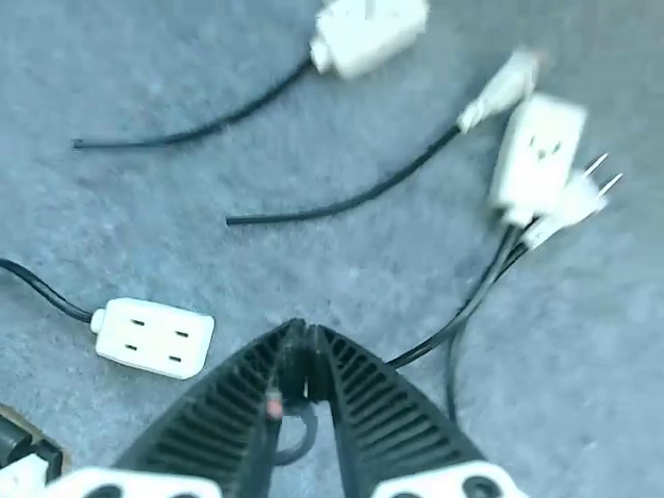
Input: Where along the depth axis is the triple outlet at <155, 336>, counting from the camera in cm?
Output: 22.0 centimeters
Input: Where along the depth axis is the outlet socket at <539, 147>, counting from the camera in cm?
Output: 20.9 centimeters
Input: Where along the depth axis is the spot at <388, 111>, counting from the camera in cm?
Output: 23.3 centimeters
Input: Where along the depth axis is the spot at <260, 279>, counting from the camera in cm?
Output: 23.5 centimeters
Input: Where along the depth axis is the spot at <447, 317>, counting from the camera in cm?
Output: 22.9 centimeters
Input: Where along the depth axis is the spot at <251, 213>, counting from the camera in cm?
Output: 23.7 centimeters
Input: What's the depth to the spot at <70, 335> in cm?
Output: 24.1 centimeters
Input: Camera-to-spot at <360, 61> range in cm?
Output: 22.5 centimeters
